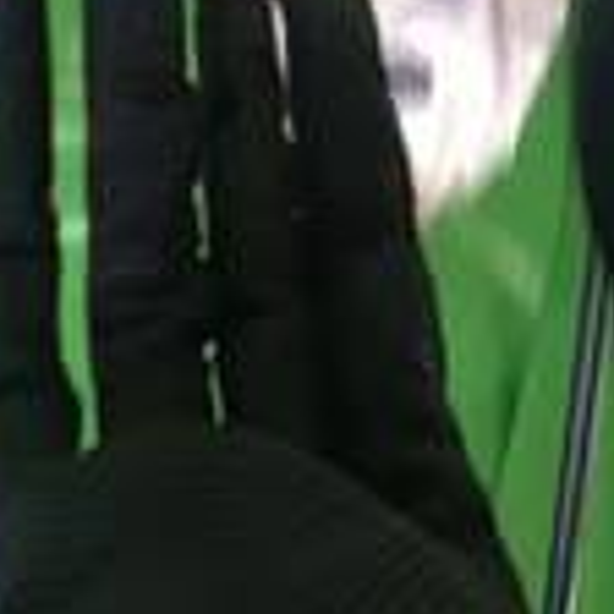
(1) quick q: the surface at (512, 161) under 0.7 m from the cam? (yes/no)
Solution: No
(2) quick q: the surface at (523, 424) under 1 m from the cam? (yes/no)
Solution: No
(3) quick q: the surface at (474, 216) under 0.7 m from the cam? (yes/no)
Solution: No
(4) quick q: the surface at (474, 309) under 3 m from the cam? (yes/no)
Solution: Yes
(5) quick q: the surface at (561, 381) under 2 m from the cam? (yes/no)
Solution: Yes
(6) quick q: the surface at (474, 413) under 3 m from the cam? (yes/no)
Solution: Yes
